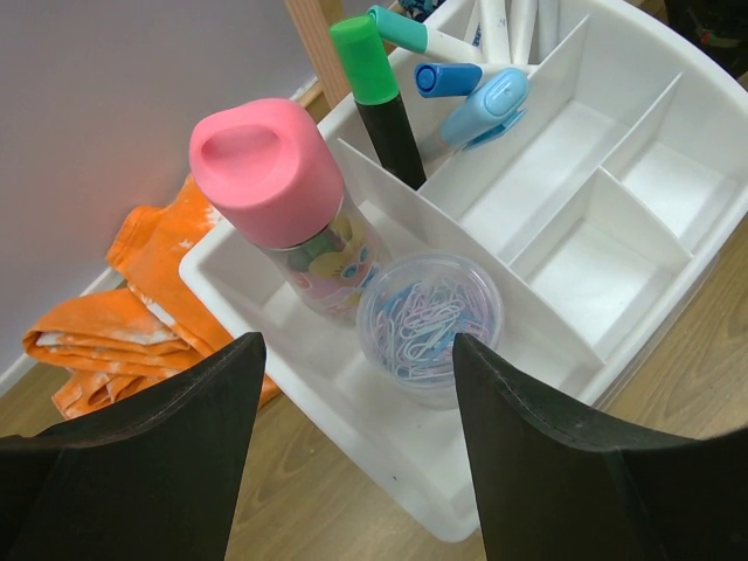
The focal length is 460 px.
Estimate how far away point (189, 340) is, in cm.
40.8
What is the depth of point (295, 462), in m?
0.430
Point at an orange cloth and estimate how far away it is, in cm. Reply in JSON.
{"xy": [120, 339], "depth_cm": 43.5}
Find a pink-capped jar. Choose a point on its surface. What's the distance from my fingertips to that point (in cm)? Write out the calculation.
Where the fingertips would meet: at (357, 343), depth ≈ 14.9 cm
Pink-capped jar: at (263, 164), depth ≈ 13.5 cm
Forward = object depth - fingertip depth = 13.5 - 14.9 = -1.4 cm
Right of the fingertips ≈ -2.7 cm
Down from the fingertips ≈ -5.5 cm
Total distance = sqrt(forward^2 + right^2 + down^2) = sqrt((-1.4)^2 + (-2.7)^2 + (-5.5)^2) = 6.3 cm
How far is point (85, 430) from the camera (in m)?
0.072
